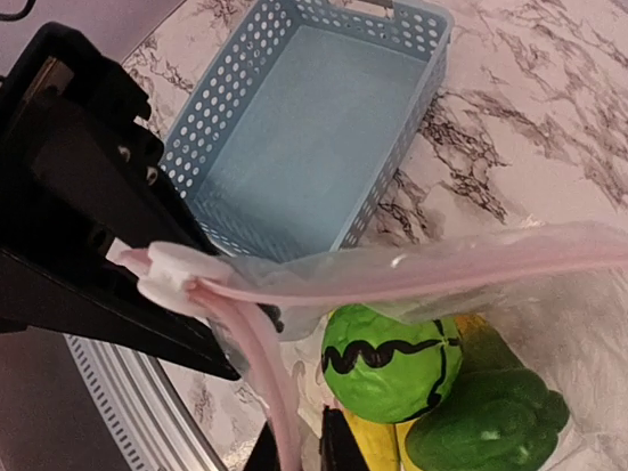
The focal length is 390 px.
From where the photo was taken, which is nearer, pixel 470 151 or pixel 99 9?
pixel 470 151

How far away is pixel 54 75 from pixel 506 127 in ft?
1.237

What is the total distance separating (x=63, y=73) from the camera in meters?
0.095

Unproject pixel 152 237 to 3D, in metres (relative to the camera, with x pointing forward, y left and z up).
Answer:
(0.091, 0.040, -0.001)

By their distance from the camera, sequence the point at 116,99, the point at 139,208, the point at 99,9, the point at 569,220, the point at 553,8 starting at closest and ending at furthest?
the point at 139,208
the point at 116,99
the point at 569,220
the point at 553,8
the point at 99,9

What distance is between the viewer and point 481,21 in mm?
374

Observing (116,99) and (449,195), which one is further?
(449,195)

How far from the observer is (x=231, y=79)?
397 mm

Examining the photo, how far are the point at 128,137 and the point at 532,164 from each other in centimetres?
34.9

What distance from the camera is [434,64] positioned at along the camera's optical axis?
299 millimetres

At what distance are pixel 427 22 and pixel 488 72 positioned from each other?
0.093 metres

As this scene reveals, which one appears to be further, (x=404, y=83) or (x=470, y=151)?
(x=404, y=83)

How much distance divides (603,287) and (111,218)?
1.266 feet

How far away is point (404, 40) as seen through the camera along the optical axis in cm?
36.8

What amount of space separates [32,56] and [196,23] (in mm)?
500

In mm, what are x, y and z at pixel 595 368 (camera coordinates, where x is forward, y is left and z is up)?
(286, -262, -123)

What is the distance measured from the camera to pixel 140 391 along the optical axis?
423 mm

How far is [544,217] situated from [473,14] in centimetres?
24.3

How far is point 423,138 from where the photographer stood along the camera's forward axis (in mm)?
374

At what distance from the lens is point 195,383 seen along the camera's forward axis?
40.2cm

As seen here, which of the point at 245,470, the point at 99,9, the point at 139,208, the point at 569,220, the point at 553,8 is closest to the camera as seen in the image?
the point at 245,470

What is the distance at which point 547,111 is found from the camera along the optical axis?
338 mm

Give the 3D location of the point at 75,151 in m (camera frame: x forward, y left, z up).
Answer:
(0.082, 0.058, 0.021)
